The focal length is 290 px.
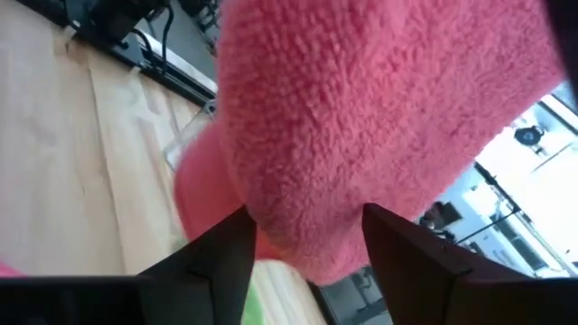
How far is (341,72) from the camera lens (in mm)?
76

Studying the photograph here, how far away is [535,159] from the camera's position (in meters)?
3.774

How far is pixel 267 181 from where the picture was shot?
86mm

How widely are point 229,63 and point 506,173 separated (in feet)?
15.699

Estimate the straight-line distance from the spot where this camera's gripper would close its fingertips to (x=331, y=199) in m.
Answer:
0.012

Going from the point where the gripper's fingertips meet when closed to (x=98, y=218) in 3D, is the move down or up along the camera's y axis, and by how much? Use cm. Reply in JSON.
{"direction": "down", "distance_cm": 3.7}

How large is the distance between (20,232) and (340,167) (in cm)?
27.1

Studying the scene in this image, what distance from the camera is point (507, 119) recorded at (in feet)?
0.417

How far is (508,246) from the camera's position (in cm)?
367.9

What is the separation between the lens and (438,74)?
98 millimetres

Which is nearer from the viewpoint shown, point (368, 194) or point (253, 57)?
point (253, 57)

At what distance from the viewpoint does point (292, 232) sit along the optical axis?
100mm

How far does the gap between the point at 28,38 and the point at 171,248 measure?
313 mm

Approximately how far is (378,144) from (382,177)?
0.70 inches

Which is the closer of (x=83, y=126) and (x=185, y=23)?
(x=83, y=126)

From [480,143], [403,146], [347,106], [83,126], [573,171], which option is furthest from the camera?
[573,171]

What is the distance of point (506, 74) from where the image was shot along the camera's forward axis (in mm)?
111

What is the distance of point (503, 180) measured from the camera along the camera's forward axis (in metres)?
3.844

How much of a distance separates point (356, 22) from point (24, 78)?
39.6 centimetres

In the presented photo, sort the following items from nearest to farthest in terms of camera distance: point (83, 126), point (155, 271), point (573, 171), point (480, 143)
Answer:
1. point (155, 271)
2. point (480, 143)
3. point (83, 126)
4. point (573, 171)

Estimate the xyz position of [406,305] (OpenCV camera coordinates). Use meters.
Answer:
(0.032, 0.037, 0.077)

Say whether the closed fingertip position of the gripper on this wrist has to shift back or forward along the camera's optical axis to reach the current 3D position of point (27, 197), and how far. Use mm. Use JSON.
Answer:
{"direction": "forward", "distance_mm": 140}

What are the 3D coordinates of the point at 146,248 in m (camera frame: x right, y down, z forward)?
(-0.153, 0.093, 0.320)

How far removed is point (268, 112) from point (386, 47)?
3.7 centimetres

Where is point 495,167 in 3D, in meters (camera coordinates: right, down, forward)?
(2.817, 0.044, 3.917)

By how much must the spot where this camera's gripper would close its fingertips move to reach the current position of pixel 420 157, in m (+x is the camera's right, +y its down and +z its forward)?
(0.044, -0.021, 0.009)

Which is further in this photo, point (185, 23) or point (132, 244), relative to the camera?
point (185, 23)
